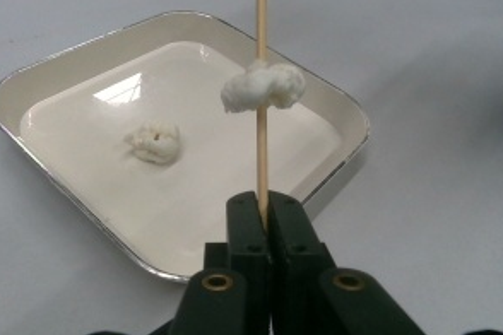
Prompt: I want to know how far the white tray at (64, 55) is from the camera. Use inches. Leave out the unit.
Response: 7.8

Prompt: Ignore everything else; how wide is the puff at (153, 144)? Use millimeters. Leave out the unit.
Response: 24

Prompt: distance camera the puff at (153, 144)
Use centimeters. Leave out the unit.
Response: 17.5

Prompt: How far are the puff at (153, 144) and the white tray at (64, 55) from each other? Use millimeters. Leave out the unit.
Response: 76

